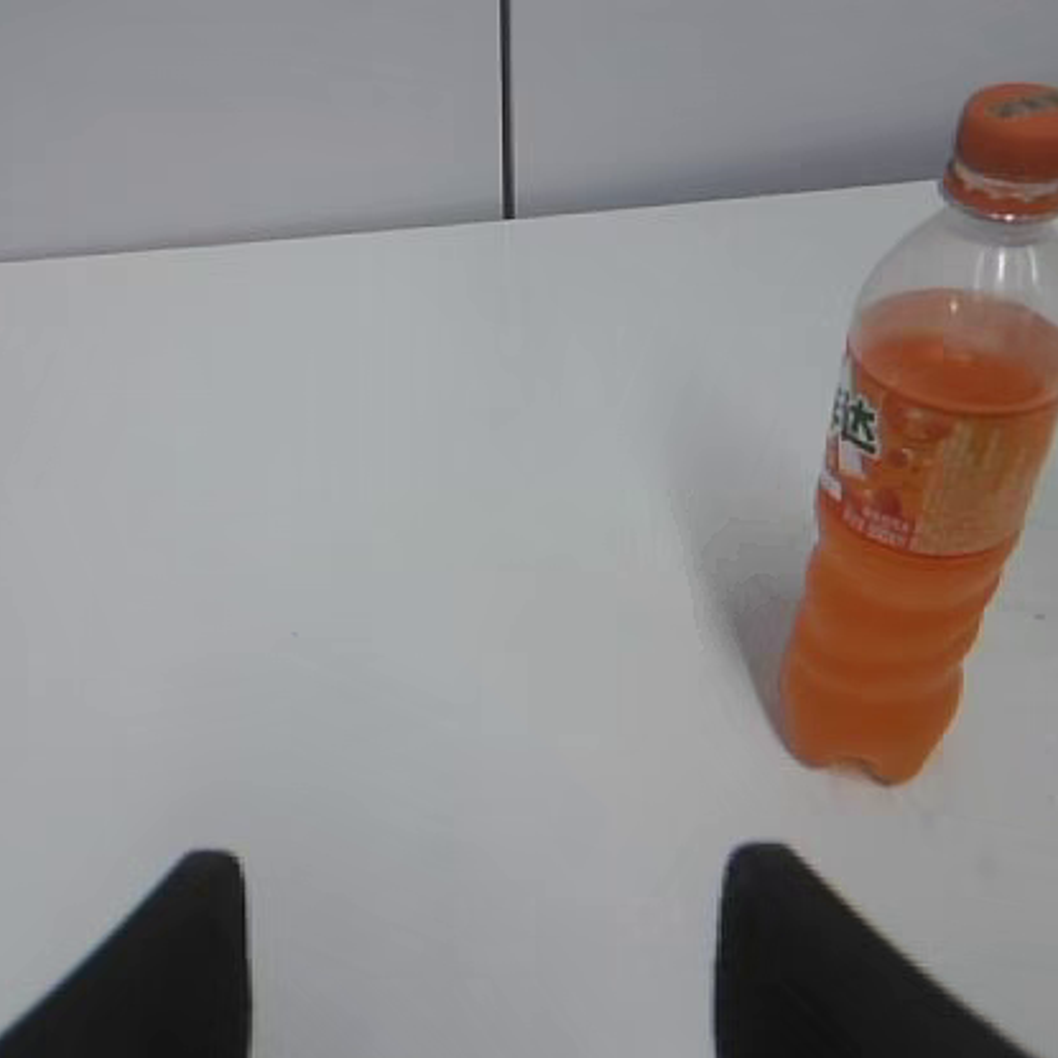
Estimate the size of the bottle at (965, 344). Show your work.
Real span ≈ 22.2 cm
Opposite edges: (835, 767), (1044, 88)
Span in pixels = √((1044 - 835)² + (767 - 88)²) = 710 px
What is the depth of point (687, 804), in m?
0.426
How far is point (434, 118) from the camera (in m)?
0.713
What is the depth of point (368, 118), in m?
0.708
